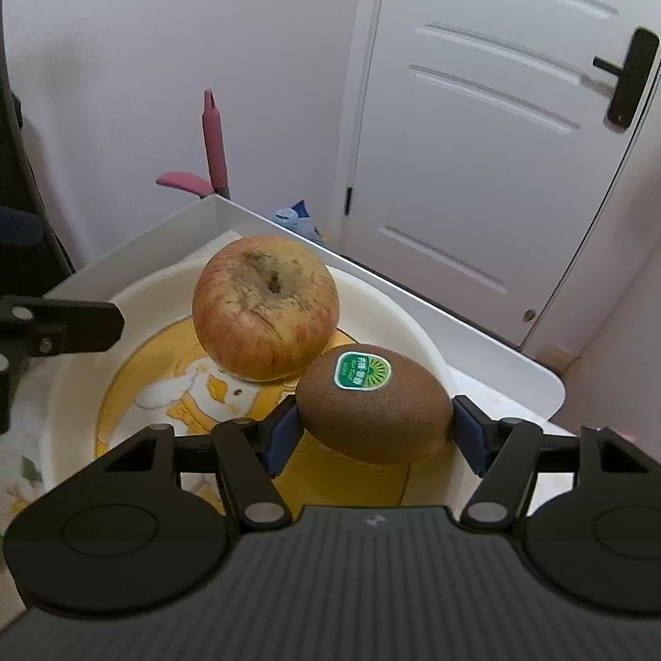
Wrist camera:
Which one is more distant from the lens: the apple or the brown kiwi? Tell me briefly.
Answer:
The apple, I'd say.
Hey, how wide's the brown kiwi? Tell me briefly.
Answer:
Around 5.6 cm, I'd say.
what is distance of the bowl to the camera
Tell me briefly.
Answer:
14.3 cm from the camera.
